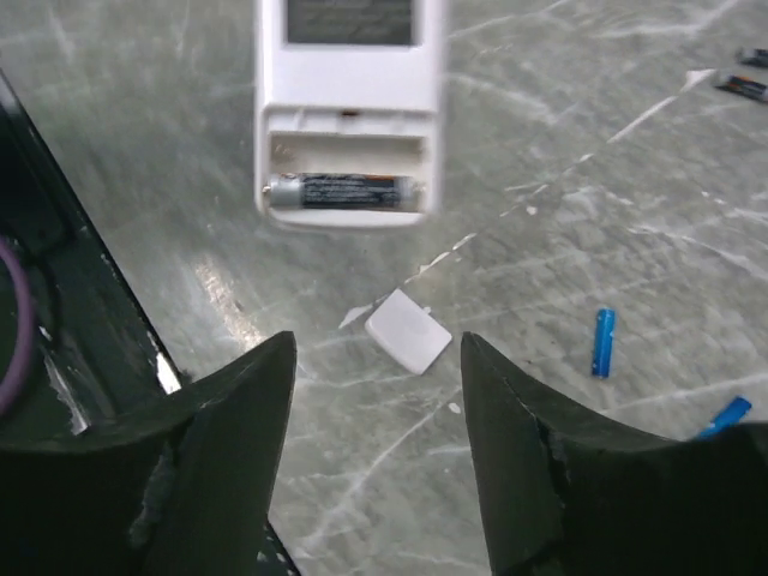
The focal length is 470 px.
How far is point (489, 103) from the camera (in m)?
0.339
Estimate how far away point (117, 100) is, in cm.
34.5
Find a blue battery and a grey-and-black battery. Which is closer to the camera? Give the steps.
Blue battery: at (606, 317), depth ≈ 30.0 cm
Grey-and-black battery: at (289, 191), depth ≈ 13.5 cm
Comparison: 13.5 < 30.0
Closer: grey-and-black battery
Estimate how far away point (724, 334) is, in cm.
30.5
